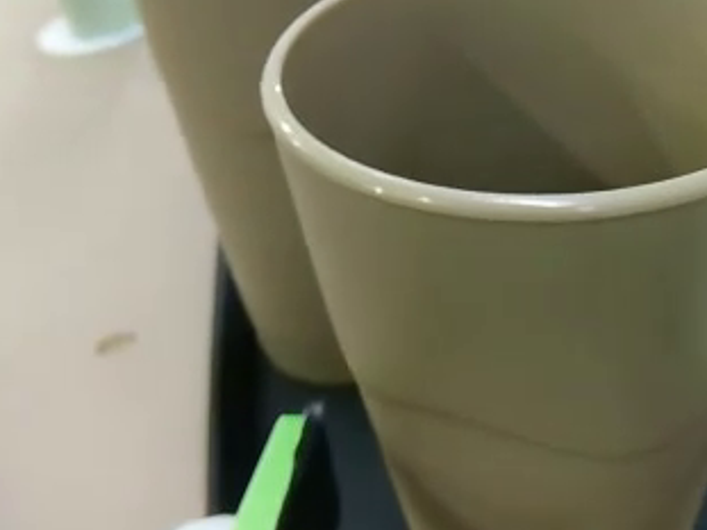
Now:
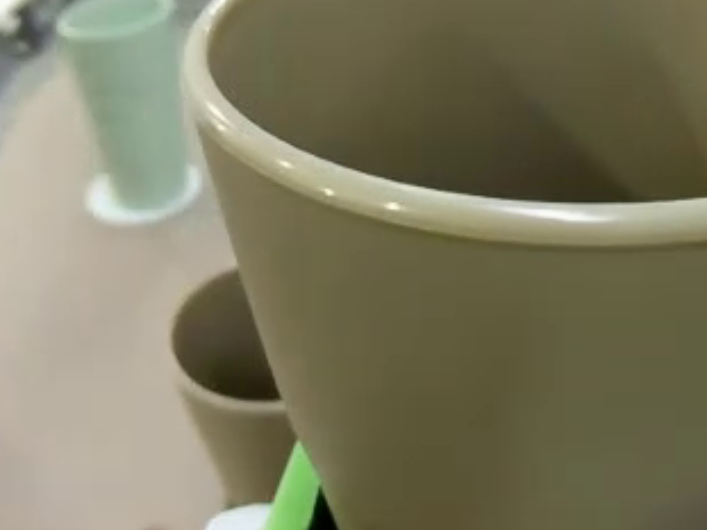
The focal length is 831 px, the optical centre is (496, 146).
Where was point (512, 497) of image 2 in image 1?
on the gripper
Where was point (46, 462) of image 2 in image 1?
out of view
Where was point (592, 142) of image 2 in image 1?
moved
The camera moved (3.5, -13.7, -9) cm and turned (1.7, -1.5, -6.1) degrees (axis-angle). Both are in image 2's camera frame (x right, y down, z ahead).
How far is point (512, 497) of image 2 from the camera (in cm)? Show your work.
Match in image 1: it moves with the camera, so can't triangulate
Estimated depth ≈ 7.5 cm
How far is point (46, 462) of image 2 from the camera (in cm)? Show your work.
Match in image 1: out of view, so can't triangulate
Estimated depth ≈ 41.3 cm
